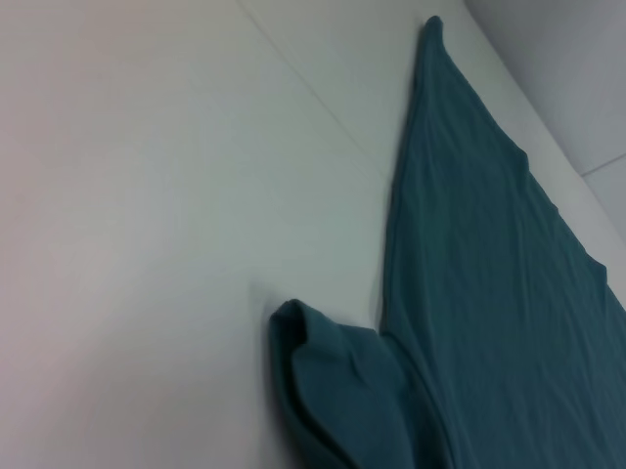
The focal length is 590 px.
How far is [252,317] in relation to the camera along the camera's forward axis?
22.0cm

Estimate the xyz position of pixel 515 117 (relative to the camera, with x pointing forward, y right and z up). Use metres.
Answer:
(0.764, 0.266, 0.154)

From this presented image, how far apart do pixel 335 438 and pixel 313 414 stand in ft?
0.04

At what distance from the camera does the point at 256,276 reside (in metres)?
0.23

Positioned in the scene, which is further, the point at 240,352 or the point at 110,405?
the point at 240,352

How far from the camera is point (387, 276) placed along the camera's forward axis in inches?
12.28

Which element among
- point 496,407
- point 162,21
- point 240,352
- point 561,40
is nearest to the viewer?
point 240,352

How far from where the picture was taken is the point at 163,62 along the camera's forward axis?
24.4 cm

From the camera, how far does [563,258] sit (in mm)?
617

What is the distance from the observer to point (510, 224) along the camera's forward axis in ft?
1.72

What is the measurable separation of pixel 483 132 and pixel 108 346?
1.621 ft

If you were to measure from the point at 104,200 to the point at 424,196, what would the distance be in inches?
9.64

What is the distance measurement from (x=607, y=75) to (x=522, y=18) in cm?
15.4

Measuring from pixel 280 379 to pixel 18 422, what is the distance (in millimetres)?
93

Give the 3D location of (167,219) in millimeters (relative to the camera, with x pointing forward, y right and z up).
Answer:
(207, -48, 7)

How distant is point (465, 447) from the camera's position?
0.937 feet

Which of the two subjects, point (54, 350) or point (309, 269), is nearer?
point (54, 350)

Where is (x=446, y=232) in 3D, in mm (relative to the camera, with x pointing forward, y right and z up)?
(395, 92, 4)

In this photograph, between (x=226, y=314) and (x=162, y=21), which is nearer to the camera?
(x=226, y=314)

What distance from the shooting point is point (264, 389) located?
209 mm

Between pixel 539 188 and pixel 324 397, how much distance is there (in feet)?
1.72

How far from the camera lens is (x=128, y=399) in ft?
0.55

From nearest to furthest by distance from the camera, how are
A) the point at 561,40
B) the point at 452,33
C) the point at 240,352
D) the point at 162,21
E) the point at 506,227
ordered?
the point at 240,352 → the point at 162,21 → the point at 506,227 → the point at 452,33 → the point at 561,40
